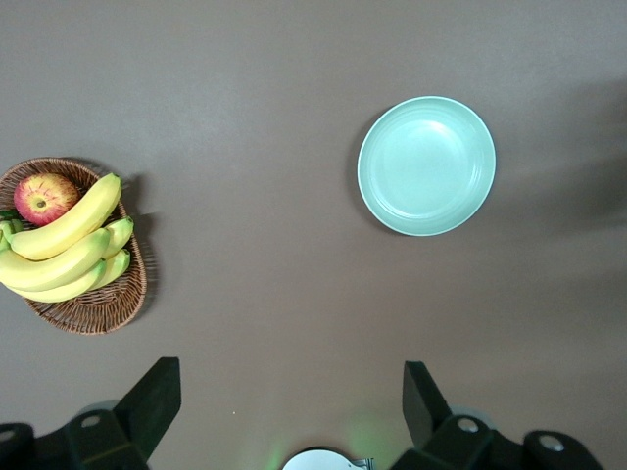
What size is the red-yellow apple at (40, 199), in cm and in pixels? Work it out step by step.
Real size ≈ 7.7 cm
Opposite edges: (23, 217), (64, 176)
Apparent size = √((64 - 23)² + (217 - 176)²) = 58 px
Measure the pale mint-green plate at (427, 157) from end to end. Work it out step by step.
Real size ≈ 19.9 cm
Opposite edges: (426, 96), (426, 235)
Apparent size = 235 - 96 = 139 px
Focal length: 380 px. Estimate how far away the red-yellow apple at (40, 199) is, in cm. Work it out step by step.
Distance from the camera = focal length × real size / apparent size = 380 × 7.7 / 58 = 50.4 cm
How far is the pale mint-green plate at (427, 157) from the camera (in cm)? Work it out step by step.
Distance from the camera = focal length × real size / apparent size = 380 × 19.9 / 139 = 54.4 cm
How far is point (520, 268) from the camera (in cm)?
60.8
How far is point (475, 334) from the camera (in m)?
0.64
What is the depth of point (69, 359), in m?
0.65
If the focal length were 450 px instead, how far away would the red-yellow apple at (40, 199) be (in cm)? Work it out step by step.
Distance from the camera = focal length × real size / apparent size = 450 × 7.7 / 58 = 59.7 cm
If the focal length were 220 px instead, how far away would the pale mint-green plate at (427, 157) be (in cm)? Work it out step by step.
Distance from the camera = focal length × real size / apparent size = 220 × 19.9 / 139 = 31.5 cm
